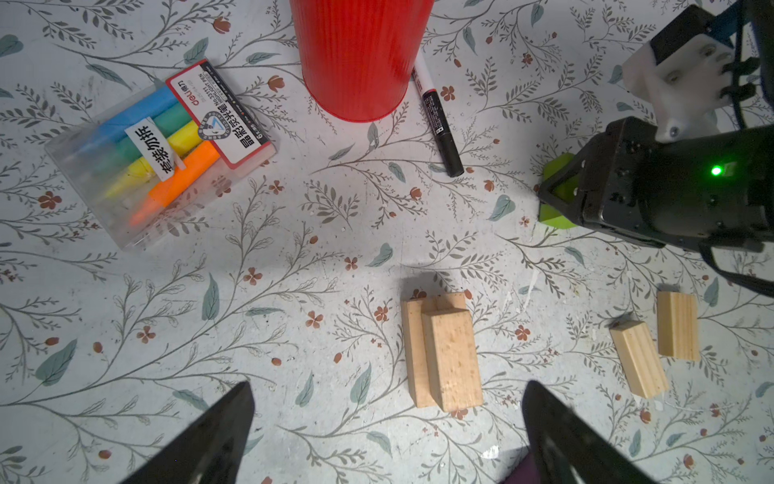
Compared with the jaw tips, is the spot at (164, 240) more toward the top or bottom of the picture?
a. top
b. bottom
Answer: a.
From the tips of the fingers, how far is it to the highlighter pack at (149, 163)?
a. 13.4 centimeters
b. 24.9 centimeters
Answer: b.
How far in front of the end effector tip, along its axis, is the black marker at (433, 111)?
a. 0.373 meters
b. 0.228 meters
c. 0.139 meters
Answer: b.
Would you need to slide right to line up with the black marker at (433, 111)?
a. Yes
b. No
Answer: a.
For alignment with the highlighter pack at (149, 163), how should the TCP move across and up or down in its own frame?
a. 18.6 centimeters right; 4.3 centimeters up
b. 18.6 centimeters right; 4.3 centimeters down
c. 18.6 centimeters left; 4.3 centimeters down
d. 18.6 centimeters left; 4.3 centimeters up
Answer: d.
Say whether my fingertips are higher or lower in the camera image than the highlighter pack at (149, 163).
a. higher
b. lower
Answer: b.
